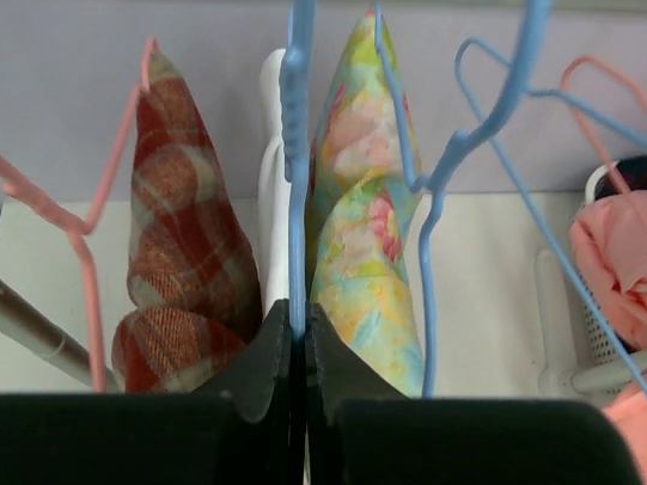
Prompt: Work out whether the spot at pixel (104, 84) or the spot at pixel (508, 146) is the more distant one. Use a full sentence.
Response: Of the pair the spot at pixel (104, 84) and the spot at pixel (508, 146), the one farther out is the spot at pixel (508, 146).

Prompt: distance camera the spot at pixel (134, 17)
Use a full sentence.
Response: From the lens, the spot at pixel (134, 17) is about 396 mm away.

Prompt: Let me know the depth of the spot at pixel (327, 398). Use a full sentence.
Response: The estimated depth of the spot at pixel (327, 398) from the camera is 72 mm.

Prompt: Is the spot at pixel (134, 16) less than 800 mm out from the lens?
Response: Yes

Prompt: Depth reading at the spot at pixel (516, 396)? Use a full sentence.
Response: The photo places the spot at pixel (516, 396) at a depth of 584 mm.

Prompt: I want to know how far the spot at pixel (78, 294) is from the camera. Tell me briefly.
Response: The spot at pixel (78, 294) sits 587 mm from the camera.

